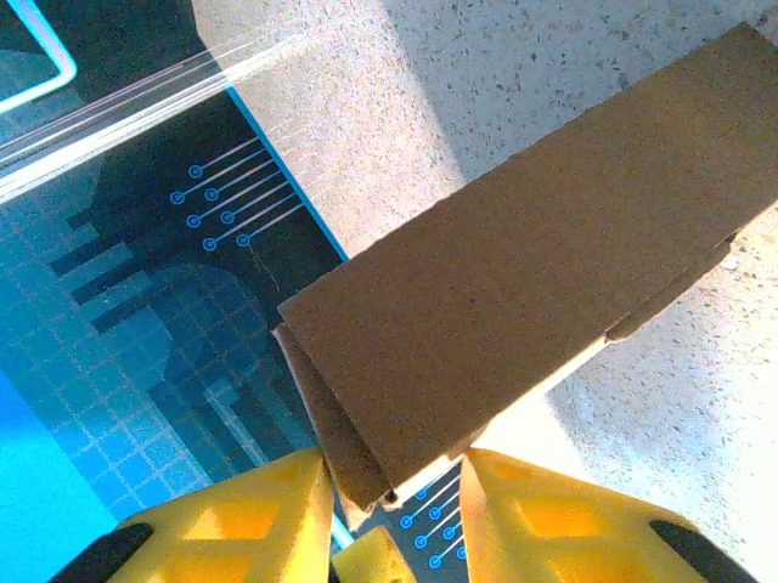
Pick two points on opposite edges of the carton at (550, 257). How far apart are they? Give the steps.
Actual size ≈ 4.2 cm
Opposite edges: (492, 170), (607, 342)
Size in pixels = √((607 - 492)² + (342 - 170)²) = 207 px
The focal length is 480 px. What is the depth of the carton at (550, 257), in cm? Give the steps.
Depth = focal length × actual size / size in pixels = 480 × 4.2 / 207 = 9.7 cm
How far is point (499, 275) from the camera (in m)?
0.092
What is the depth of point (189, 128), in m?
0.634
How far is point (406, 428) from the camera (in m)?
0.081
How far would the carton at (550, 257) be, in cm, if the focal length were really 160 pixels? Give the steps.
Depth = focal length × actual size / size in pixels = 160 × 4.2 / 207 = 3.2 cm
